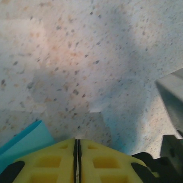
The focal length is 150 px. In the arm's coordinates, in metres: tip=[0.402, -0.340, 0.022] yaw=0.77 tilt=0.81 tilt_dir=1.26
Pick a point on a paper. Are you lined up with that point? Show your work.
Paper: pixel (11, 148)
Where the gripper would land, going straight down: (69, 141)
Error right in the image ≈ -0.038 m
Error up in the image ≈ 0.009 m (measured in the arm's xy plane; from this camera angle, the point appears below the landing spot)
Image right, in the arm's axes = (cos(yaw), sin(yaw)) = (cos(0.77), sin(0.77)) = (0.718, 0.696)
Image up, in the arm's axes = (-sin(yaw), cos(yaw)) = (-0.696, 0.718)
Move = error right · image right + error up · image up = -0.038 · (0.718, 0.696) + 0.009 · (-0.696, 0.718) = (-0.034, -0.020) m
Target = tip + move = (0.402, -0.340) + (-0.034, -0.020) = (0.368, -0.360) m
Distance to move = √((-0.034)² + (-0.020)²) = 0.039 m
Lined up (within 0.02 m)? 0.039 ≥ 0.02, so no
